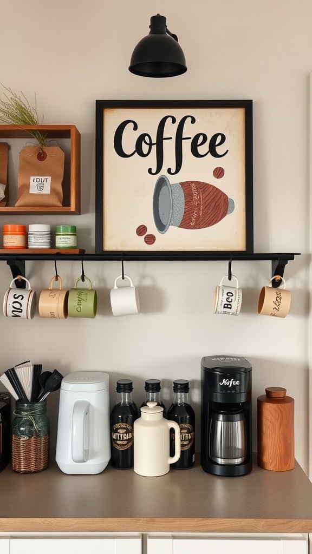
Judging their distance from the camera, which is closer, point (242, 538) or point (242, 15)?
point (242, 538)

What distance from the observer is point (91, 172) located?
1.75 m

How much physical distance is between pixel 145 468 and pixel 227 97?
127cm

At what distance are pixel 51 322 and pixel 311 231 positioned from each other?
3.19 feet

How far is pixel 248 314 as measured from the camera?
69.4 inches

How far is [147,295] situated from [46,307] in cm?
36

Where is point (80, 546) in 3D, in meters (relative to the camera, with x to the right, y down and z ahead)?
(-0.20, 0.71, 1.31)

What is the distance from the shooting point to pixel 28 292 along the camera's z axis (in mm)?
1650

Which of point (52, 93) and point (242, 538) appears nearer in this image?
point (242, 538)

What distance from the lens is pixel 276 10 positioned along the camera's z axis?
173 cm

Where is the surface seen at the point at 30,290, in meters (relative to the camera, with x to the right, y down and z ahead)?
(-0.42, 0.04, 1.67)

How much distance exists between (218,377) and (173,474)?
34 centimetres

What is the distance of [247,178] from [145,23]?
65cm

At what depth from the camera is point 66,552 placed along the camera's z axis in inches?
51.6

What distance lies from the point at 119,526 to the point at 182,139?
1.22m

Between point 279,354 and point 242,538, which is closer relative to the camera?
point 242,538

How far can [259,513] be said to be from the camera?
1.30 m

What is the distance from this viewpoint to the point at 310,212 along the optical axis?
173 cm

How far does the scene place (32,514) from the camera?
130 centimetres

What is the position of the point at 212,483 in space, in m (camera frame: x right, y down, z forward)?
(0.17, 0.62, 1.49)

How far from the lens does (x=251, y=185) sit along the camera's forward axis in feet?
5.60
